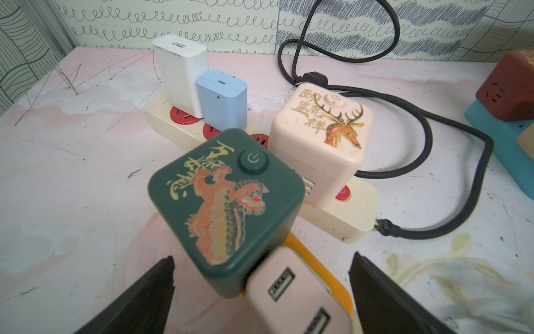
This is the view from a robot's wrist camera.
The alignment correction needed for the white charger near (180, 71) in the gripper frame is 7cm to the left and 8cm up.
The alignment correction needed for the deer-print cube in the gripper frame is 3cm to the right and 5cm up.
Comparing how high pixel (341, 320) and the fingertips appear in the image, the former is lower.
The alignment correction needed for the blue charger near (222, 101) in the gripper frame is 3cm to the left and 6cm up.
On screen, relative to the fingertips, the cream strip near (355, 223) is higher.
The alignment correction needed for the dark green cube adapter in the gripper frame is 2cm to the left and 4cm up.
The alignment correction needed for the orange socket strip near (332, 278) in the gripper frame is 4cm to the right and 3cm down.
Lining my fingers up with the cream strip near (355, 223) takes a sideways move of 7cm to the right.
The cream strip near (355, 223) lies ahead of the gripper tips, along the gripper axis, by 5cm.
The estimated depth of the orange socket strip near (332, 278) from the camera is 12cm.
